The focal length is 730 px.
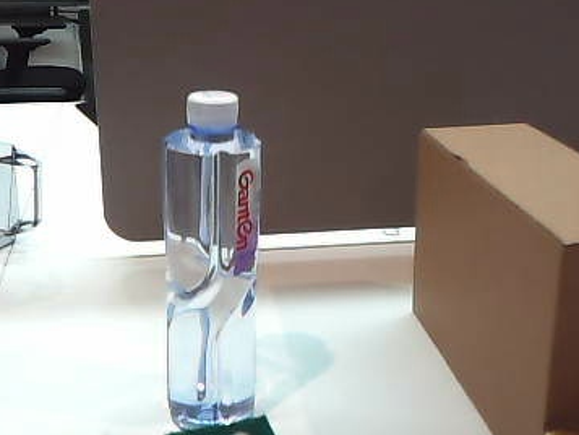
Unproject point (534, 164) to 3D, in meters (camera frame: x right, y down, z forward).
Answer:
(0.172, -0.038, 0.529)

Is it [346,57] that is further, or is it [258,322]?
[346,57]

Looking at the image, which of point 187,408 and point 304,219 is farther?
point 304,219

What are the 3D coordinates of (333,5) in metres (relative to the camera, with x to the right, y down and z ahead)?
(0.042, -0.204, 0.703)

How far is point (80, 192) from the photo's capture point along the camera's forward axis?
95.4cm

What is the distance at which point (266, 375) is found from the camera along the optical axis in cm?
58.4

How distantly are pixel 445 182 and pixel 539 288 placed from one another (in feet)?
0.504

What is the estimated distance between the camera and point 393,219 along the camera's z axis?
81.1cm

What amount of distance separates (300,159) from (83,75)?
8.789 feet

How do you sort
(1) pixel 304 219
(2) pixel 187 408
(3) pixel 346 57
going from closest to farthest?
(2) pixel 187 408, (3) pixel 346 57, (1) pixel 304 219

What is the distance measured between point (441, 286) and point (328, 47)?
10.38 inches

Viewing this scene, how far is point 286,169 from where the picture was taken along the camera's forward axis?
76.3 cm

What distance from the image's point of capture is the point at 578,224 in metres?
0.430

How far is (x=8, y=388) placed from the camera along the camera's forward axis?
1.819 ft

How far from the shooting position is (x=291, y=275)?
749 millimetres

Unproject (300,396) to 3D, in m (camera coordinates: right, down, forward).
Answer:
(0.008, 0.134, 0.561)

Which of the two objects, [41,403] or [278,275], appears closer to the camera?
[41,403]

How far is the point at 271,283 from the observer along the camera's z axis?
73.2cm

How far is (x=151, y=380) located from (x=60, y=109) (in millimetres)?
908

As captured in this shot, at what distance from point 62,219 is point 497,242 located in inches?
21.69

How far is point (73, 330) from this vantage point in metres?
0.636

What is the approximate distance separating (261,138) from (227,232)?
0.297 meters

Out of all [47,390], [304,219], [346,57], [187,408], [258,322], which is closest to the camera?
[187,408]
